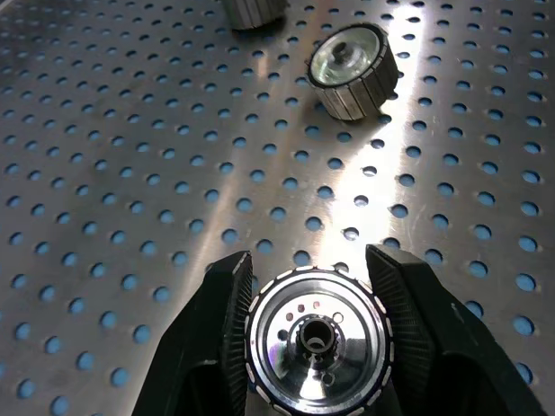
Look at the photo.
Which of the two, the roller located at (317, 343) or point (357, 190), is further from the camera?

It's point (357, 190).

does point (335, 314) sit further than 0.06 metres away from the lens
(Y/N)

Y

